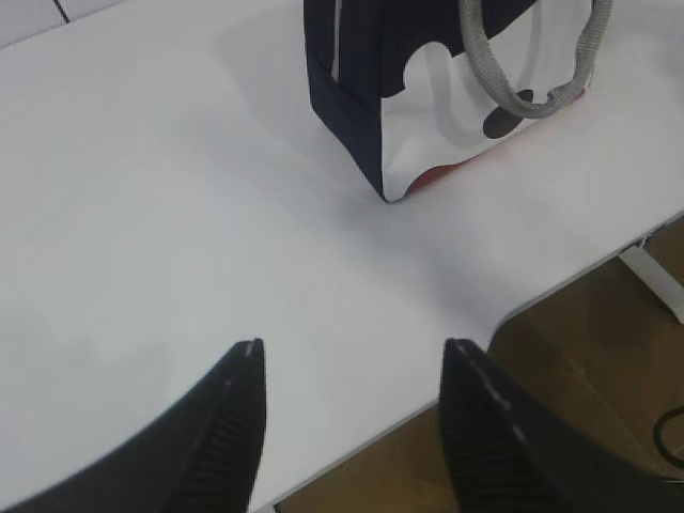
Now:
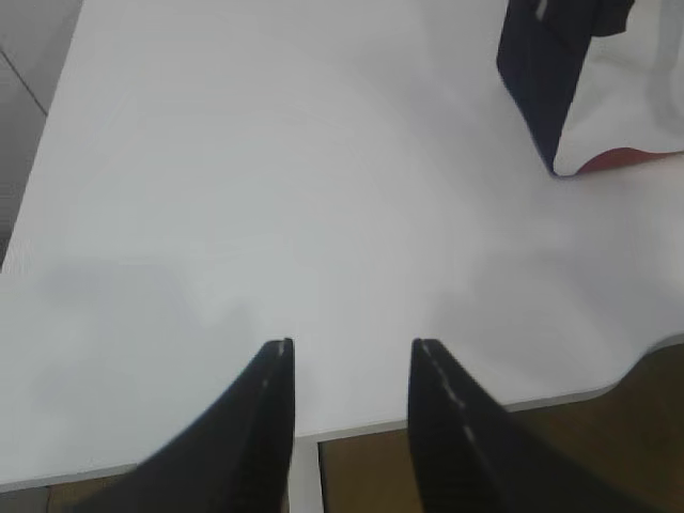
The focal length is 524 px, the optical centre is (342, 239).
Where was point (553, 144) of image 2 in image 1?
[378, 180]
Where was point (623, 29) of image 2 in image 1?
[403, 87]
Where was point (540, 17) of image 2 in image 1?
[336, 79]
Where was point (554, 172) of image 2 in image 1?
[386, 200]
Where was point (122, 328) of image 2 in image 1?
[37, 483]
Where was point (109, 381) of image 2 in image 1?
out of view
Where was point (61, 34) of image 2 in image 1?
out of view
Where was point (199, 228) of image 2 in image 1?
[80, 353]
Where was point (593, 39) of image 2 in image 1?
[383, 99]
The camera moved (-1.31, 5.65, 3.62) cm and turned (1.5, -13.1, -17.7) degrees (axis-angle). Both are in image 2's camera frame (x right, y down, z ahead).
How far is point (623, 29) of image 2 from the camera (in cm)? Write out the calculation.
Match in image 1: (403, 87)
Lens distortion: small
Corrected for the turn = (403, 87) rotated by (-1.5, 13.1, 17.7) degrees = (572, 139)
Shift in y = 139 - 29 = 110 px
Pixels from centre = 139 - 239 = -100 px
Depth = (focal length * move down - pixels from centre * move ahead) / shift = (524 * 5.65 - (-100) * 3.62) / 110 = (2960.6 - (-362)) / 110 = 3322.6 / 110 = 30.2 cm
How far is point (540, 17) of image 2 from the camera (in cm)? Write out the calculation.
Match in image 1: (336, 79)
Lens distortion: small
Corrected for the turn = (336, 79) rotated by (-1.5, 13.1, 17.7) degrees = (504, 113)
Shift in y = 113 - 17 = 96 px
Pixels from centre = 113 - 239 = -126 px
Depth = (focal length * move down - pixels from centre * move ahead) / shift = (524 * 5.65 - (-126) * 3.62) / 96 = (2960.6 - (-456.12)) / 96 = 3416.72 / 96 = 35.6 cm
